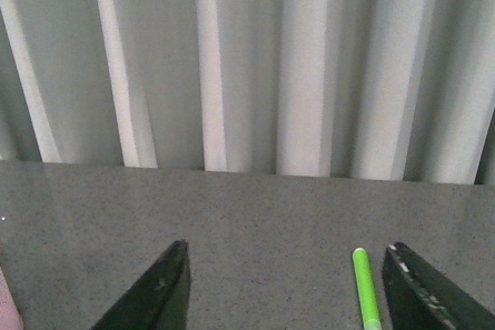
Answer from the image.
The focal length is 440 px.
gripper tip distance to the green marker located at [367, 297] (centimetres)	36
